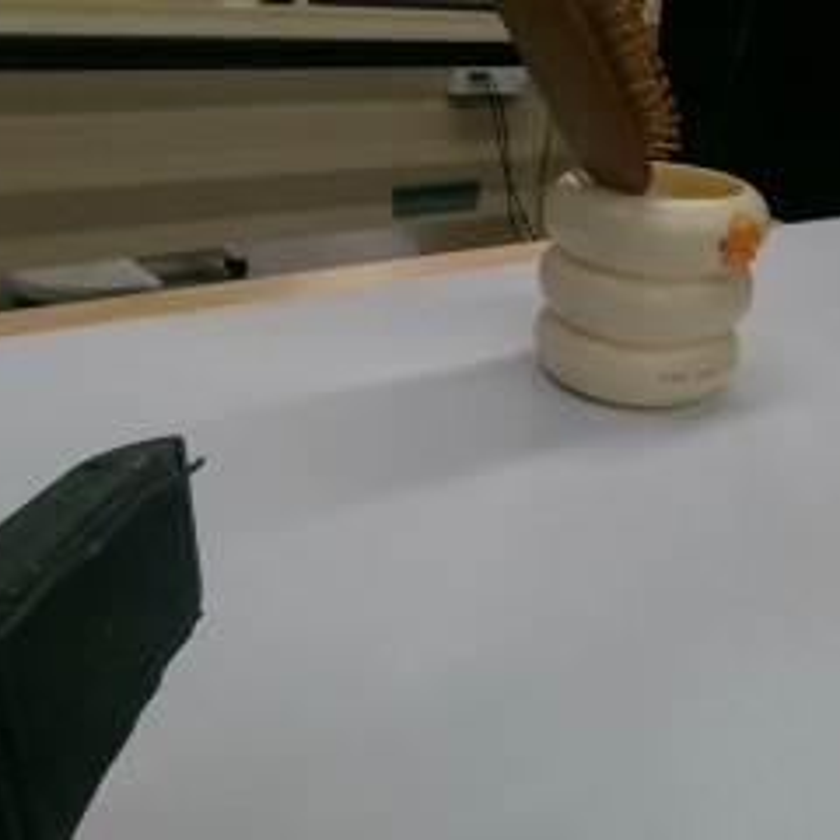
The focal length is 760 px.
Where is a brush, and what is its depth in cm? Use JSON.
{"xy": [596, 78], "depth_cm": 28.5}
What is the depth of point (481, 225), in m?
1.75
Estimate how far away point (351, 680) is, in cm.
21.8
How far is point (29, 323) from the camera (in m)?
0.47
